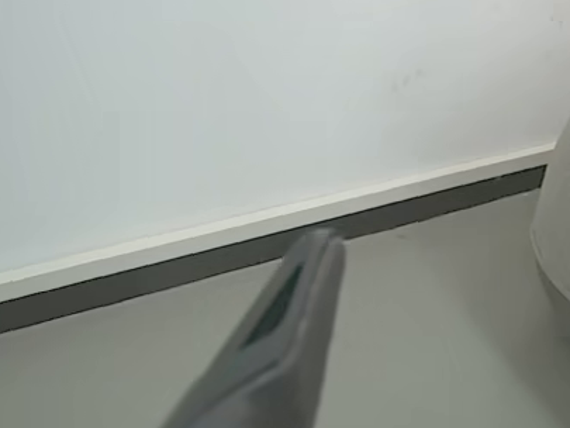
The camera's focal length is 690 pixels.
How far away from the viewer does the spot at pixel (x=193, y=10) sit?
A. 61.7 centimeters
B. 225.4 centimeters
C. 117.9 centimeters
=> A
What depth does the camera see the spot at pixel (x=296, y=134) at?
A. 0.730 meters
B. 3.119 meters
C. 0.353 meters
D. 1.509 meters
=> A
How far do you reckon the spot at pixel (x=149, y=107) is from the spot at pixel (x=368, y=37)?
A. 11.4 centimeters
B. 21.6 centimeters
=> B
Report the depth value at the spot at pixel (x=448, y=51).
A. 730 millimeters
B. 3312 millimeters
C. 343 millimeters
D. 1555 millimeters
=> A
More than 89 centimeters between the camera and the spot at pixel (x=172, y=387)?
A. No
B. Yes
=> A
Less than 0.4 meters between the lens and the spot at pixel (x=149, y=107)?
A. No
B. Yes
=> A
